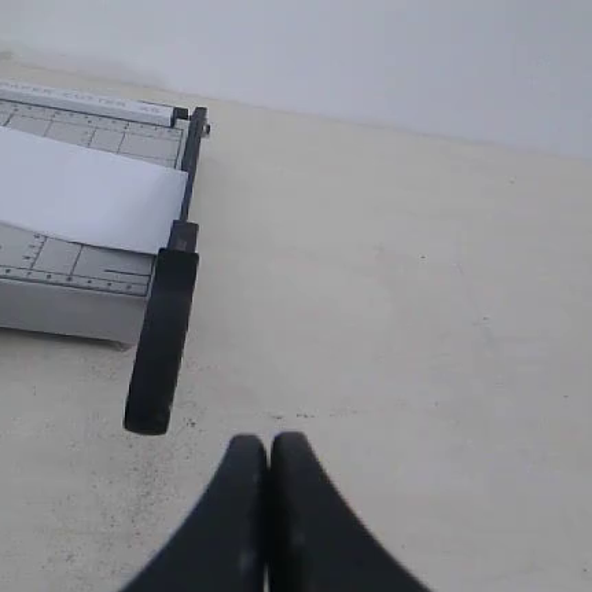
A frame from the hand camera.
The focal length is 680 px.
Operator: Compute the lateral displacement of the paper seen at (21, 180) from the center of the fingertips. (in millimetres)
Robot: Left: 149 millimeters
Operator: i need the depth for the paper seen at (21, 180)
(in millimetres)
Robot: 413 millimeters
